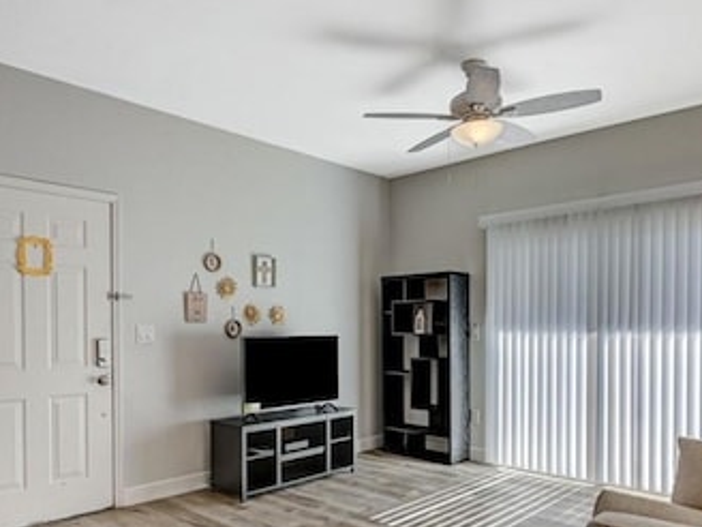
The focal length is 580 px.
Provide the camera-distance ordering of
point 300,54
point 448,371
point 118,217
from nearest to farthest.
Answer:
point 300,54 < point 118,217 < point 448,371

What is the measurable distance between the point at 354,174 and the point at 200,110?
75.2 inches

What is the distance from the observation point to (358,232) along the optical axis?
19.3 ft

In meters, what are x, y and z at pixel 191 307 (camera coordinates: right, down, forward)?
(-1.22, 0.36, 4.43)

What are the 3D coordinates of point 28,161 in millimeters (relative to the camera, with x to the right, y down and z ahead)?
(-2015, -613, 3735)

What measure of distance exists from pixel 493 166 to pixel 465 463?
273 centimetres

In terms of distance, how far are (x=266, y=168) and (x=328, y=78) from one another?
149 cm

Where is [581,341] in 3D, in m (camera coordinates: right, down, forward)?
(1.87, 0.65, 4.61)

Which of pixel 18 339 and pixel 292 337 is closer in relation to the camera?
pixel 18 339

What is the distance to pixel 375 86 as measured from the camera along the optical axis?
3892 millimetres

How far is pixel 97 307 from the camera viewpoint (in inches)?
155

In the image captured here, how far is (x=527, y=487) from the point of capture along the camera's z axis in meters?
4.34

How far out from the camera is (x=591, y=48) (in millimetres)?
3362

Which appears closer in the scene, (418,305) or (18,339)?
(18,339)

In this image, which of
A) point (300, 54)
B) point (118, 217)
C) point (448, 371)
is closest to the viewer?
point (300, 54)

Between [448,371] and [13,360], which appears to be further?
[448,371]

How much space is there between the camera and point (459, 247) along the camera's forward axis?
219 inches

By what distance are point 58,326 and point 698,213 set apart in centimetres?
442

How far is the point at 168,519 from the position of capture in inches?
142

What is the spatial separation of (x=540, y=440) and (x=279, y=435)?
7.28 ft

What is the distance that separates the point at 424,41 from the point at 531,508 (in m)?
3.05

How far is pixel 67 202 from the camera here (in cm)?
386

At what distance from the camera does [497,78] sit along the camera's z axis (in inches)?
133
